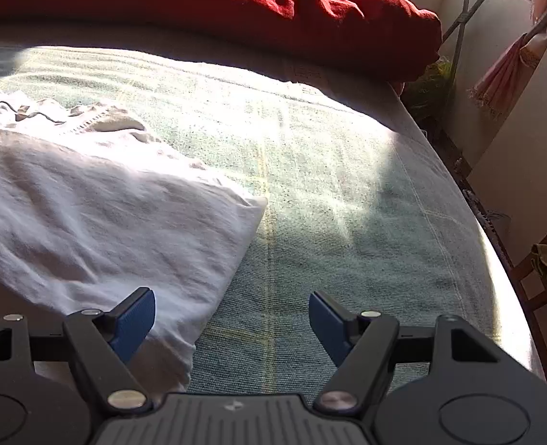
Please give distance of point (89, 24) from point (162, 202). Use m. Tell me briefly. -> They're about 0.450 m apart.
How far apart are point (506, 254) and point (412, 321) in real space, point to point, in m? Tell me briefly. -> ~1.280 m
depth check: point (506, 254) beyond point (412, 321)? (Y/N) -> Y
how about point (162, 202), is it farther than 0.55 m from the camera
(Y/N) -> N
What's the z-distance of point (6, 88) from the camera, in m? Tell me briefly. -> I'd say 0.305 m.
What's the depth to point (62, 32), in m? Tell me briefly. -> Close to 0.440 m.
